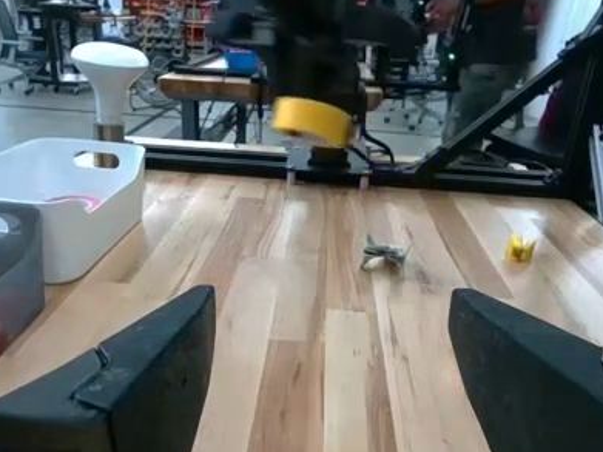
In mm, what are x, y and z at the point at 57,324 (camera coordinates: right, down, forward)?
(-192, 78, 387)

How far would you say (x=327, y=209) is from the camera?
65.3 cm

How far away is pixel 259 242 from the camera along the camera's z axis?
0.547 m

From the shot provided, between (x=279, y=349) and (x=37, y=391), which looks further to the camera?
(x=279, y=349)

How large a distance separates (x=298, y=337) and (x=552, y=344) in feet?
1.069

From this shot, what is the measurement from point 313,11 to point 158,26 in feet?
14.425

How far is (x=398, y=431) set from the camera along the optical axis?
30.9 centimetres

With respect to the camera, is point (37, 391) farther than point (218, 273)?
No

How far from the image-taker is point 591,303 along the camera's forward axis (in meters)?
0.466

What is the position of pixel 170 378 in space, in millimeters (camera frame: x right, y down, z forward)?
(-20, 23, 74)

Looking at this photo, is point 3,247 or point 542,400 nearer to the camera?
point 542,400

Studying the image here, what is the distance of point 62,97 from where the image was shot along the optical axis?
5.001 metres

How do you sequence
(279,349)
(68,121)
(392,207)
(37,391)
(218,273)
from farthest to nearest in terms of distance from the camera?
(68,121) > (392,207) > (218,273) > (279,349) > (37,391)

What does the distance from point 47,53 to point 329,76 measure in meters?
5.406

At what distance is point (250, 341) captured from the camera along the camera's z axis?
38.4 cm

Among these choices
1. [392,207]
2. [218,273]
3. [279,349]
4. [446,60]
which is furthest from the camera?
[446,60]

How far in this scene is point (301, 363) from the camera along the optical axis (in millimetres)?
364

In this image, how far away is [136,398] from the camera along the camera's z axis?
6.3 centimetres

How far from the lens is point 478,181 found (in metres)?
0.749

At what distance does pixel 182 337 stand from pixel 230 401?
10.37 inches

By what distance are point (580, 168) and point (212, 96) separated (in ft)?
4.185

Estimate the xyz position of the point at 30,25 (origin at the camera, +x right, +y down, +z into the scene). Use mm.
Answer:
(-2658, -1962, 4838)

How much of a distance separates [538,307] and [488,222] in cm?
20.0
